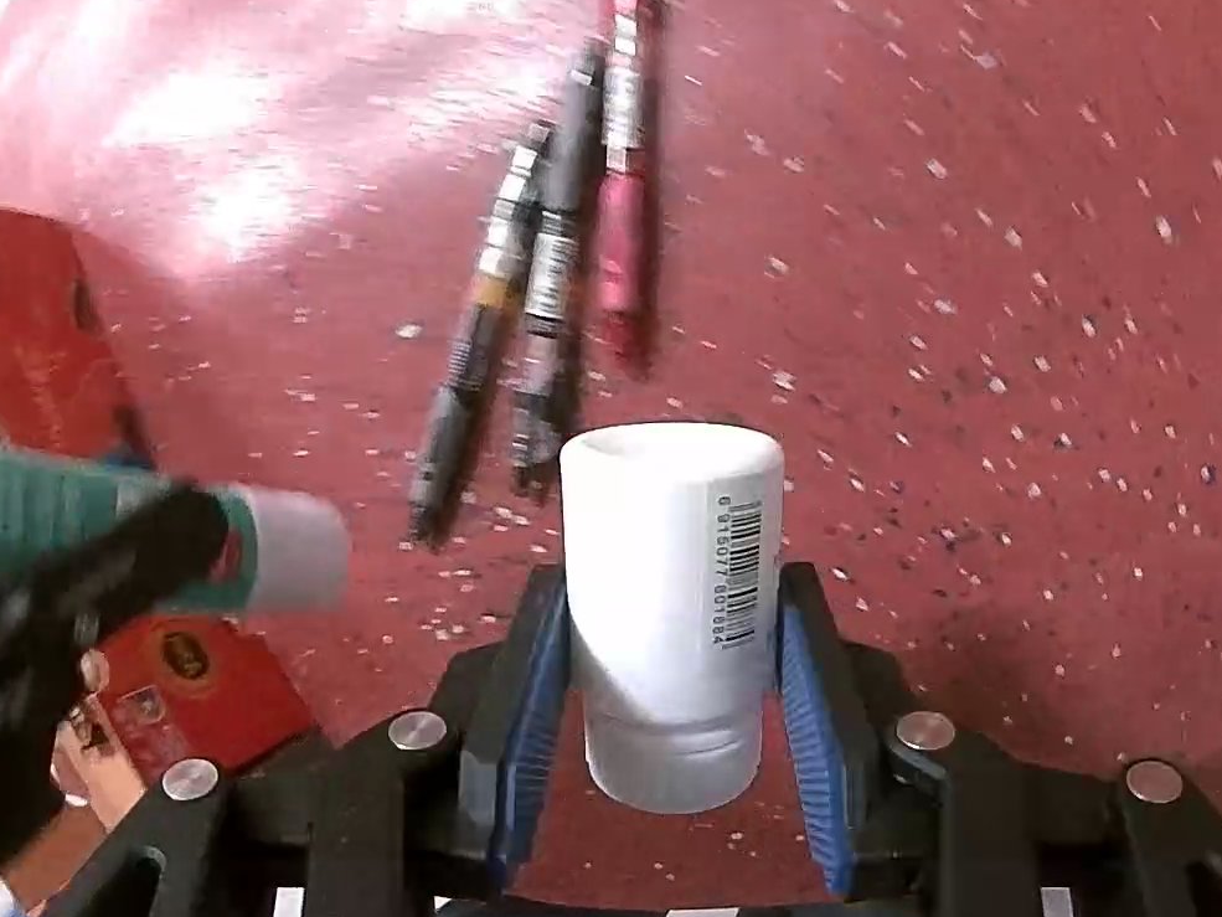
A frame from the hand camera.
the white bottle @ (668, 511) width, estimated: 0.033 m
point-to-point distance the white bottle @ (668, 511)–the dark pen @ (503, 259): 0.166 m
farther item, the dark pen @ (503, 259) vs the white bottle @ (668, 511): the dark pen
